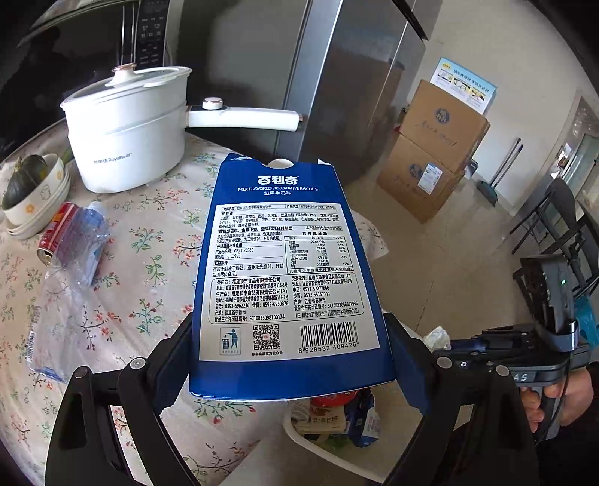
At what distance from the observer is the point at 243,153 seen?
23.85 inches

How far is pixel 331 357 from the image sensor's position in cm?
9.1

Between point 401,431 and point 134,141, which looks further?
point 401,431

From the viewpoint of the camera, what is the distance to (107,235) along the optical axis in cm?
24.2

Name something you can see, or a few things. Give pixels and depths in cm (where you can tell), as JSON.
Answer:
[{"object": "crushed plastic bottle", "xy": [82, 239]}, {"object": "floral tablecloth", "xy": [112, 299], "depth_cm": 19.6}, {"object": "squash", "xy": [23, 179]}, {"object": "steel fridge", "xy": [337, 75], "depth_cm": 38.2}, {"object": "red can", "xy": [56, 232]}, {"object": "white electric pot", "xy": [127, 127], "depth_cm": 21.5}]

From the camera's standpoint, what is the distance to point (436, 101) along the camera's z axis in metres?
0.663

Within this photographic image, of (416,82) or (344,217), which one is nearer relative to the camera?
(344,217)

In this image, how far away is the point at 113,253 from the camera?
230mm

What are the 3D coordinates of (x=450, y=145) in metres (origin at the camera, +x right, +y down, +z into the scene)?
(0.659, -0.444, 0.713)

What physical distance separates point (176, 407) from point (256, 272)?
0.159 metres

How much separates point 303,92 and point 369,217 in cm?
64.9

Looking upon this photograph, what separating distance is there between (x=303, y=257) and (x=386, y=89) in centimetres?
86.2

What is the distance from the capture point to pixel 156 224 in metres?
0.274

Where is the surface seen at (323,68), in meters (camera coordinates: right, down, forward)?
(0.060, -0.354, 0.335)

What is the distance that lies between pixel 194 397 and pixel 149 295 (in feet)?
0.388

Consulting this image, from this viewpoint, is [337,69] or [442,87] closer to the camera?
[337,69]

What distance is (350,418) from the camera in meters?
0.358

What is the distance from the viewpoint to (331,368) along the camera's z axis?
8.8 centimetres
